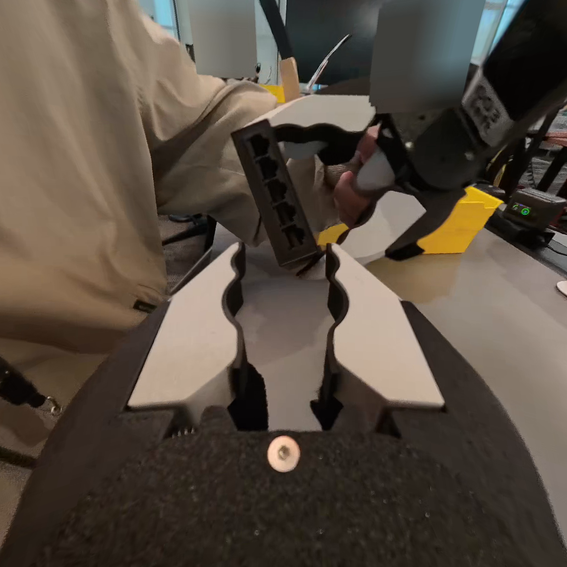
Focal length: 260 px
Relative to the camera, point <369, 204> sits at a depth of 17.3 centimeters.
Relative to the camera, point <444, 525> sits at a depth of 4.3 centimeters.
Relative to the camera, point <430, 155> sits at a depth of 16.6 centimeters.
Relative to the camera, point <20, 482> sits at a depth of 18.5 centimeters.
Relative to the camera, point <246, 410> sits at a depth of 23.6 centimeters.
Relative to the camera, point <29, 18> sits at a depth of 17.7 centimeters.
